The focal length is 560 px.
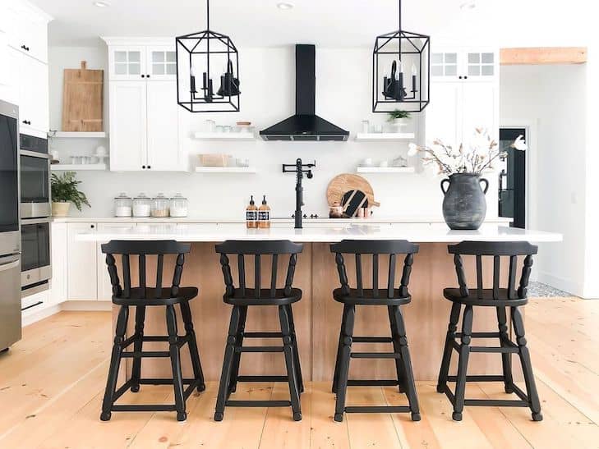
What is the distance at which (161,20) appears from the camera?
5347mm

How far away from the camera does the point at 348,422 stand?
9.29ft

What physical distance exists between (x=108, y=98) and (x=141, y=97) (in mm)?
418

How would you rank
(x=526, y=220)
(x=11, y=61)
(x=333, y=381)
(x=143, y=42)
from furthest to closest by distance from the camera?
1. (x=526, y=220)
2. (x=143, y=42)
3. (x=11, y=61)
4. (x=333, y=381)

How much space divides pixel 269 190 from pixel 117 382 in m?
3.27

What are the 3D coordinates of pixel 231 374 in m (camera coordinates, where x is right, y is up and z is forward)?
(-0.37, -0.82, 3.09)

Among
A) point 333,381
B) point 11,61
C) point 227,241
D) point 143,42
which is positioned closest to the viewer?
point 227,241

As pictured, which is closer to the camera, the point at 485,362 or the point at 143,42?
the point at 485,362

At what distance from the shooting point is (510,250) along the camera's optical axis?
2788 millimetres

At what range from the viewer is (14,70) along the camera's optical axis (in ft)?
15.5

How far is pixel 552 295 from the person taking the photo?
6401mm

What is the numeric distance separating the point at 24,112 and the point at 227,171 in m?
1.99

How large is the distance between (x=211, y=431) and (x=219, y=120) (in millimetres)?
4218

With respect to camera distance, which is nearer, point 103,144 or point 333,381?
point 333,381

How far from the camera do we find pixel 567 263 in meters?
6.64

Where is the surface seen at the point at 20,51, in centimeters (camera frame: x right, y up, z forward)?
(-240, 149, 485)

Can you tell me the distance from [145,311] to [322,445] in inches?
55.3

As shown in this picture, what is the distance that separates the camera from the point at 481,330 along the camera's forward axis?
3421 mm

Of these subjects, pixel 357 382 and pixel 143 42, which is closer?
pixel 357 382

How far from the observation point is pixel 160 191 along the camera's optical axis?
247 inches

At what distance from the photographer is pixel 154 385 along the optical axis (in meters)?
3.38

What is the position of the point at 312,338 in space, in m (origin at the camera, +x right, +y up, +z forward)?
(0.08, -0.69, 3.43)

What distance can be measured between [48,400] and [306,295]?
1570 mm
